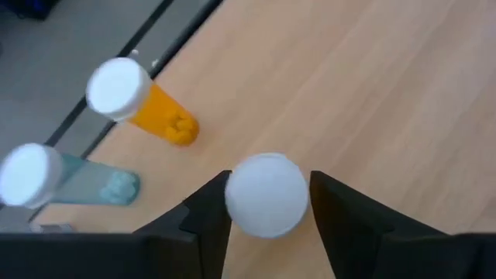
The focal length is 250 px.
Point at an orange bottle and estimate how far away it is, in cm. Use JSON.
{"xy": [147, 108], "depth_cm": 11.2}
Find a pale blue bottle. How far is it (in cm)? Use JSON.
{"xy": [63, 182], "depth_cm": 10.7}
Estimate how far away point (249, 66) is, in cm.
16.3
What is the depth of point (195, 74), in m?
0.17
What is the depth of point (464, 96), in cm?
12.7
